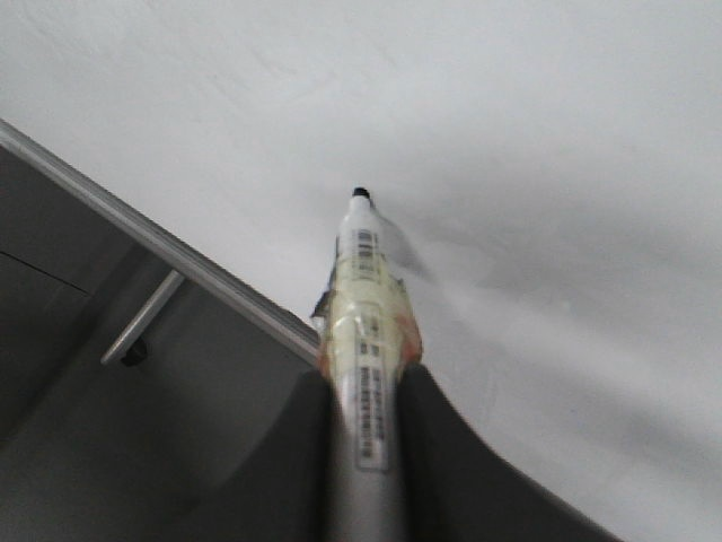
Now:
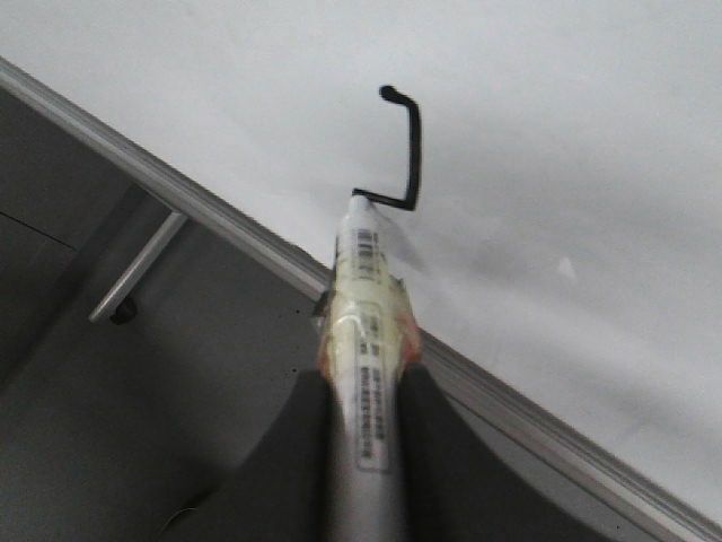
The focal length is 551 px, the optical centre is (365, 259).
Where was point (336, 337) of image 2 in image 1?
moved
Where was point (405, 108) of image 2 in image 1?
[366, 202]
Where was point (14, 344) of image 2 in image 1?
[27, 388]
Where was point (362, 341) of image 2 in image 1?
moved
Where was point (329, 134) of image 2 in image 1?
[307, 218]
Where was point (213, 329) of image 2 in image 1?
[221, 370]
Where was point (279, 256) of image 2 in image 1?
[269, 317]
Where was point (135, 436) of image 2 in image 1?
[144, 479]
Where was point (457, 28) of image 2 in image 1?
[401, 145]
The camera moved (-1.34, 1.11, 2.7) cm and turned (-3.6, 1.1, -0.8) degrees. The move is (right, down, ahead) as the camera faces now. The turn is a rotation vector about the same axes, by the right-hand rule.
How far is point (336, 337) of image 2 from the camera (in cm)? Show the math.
Match in image 1: it moved, so can't triangulate
Estimated depth ≈ 11.9 cm
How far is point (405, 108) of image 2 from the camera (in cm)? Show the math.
Match in image 1: (366, 202)
Lens distortion: small
With the camera's turn undone = (366, 202) rotated by (3.6, -1.1, 0.8) degrees = (356, 167)
Shift in y = 167 - 108 = 59 px
Pixels from centre = 167 - 259 = -92 px
Depth = (focal length × move down - pixels from centre × move ahead) / shift = (551 × 1.11 - (-92) × 2.7) / 59 = (611.61 - (-248.4)) / 59 = 860.01 / 59 = 14.6 cm
